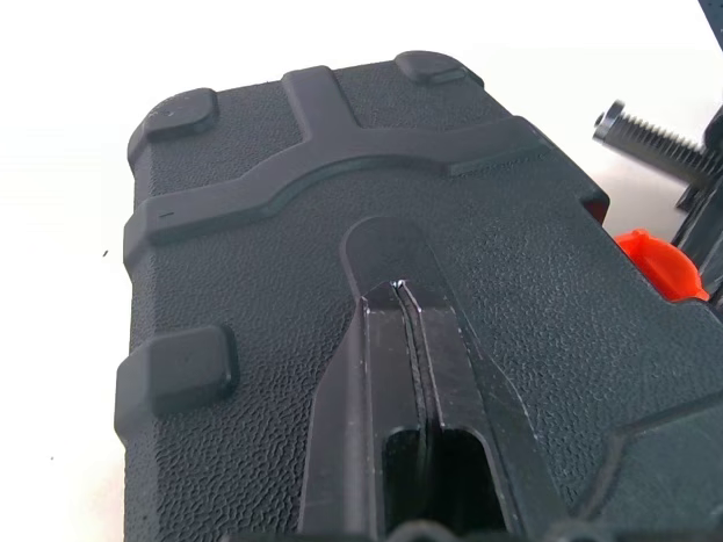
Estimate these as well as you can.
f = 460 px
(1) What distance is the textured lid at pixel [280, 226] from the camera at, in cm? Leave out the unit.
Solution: 11.6
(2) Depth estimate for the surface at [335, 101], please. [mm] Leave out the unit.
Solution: 150
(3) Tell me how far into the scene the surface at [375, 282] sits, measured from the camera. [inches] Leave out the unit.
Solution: 4.1
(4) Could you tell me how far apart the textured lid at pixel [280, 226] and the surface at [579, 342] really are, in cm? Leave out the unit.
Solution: 7.4
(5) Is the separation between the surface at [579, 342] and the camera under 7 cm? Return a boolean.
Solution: False
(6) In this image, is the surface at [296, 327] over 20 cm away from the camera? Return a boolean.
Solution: False
